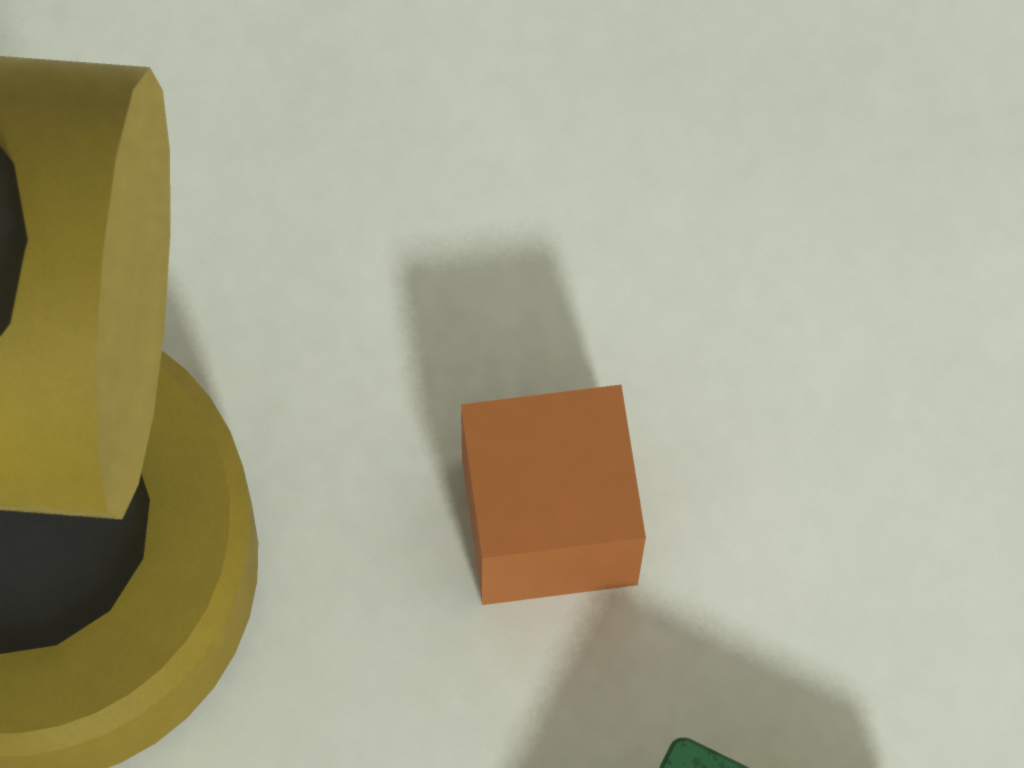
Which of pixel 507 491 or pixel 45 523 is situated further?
pixel 507 491

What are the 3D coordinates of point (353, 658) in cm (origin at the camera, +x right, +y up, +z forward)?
(-3.6, -6.2, 66.7)

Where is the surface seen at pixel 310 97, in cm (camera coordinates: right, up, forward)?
(-4.9, 7.0, 71.6)

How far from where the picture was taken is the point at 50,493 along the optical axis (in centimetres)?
49.4

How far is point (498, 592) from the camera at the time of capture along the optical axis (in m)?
0.664

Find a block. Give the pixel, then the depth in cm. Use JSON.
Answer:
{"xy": [552, 494], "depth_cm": 64.3}

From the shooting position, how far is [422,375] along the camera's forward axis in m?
0.691

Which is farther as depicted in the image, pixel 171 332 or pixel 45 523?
pixel 171 332

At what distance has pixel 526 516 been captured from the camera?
64.1 centimetres

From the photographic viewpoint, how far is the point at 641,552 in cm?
65.0

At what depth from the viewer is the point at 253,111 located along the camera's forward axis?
71.5 centimetres

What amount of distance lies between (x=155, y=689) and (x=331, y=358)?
10.1 cm

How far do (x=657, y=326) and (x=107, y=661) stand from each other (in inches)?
6.15

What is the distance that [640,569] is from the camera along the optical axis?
66.2cm

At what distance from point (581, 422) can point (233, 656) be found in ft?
0.313

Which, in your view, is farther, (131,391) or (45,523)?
(45,523)

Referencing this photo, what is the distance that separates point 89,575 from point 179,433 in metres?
0.052

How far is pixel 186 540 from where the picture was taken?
0.640 meters
